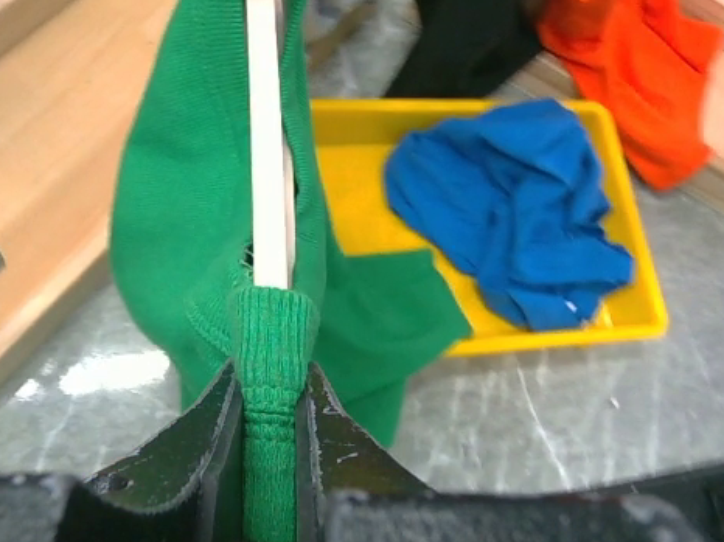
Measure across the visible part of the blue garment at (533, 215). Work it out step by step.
Actual size ≈ 16.3 cm
Edges: (438, 247), (603, 193)
Size in pixels = √((603 − 438)² + (247 − 193)²) = 174 px
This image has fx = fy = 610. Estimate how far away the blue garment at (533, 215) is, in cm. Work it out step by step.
Distance = focal length × actual size ÷ size in pixels = 610 × 16.3 ÷ 174 = 57.1 cm
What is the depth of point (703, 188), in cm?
67.3
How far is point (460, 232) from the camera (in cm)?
59.6
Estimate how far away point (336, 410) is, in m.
0.107
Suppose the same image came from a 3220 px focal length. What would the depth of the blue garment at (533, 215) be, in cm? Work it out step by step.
Distance = focal length × actual size ÷ size in pixels = 3220 × 16.3 ÷ 174 = 301.6 cm
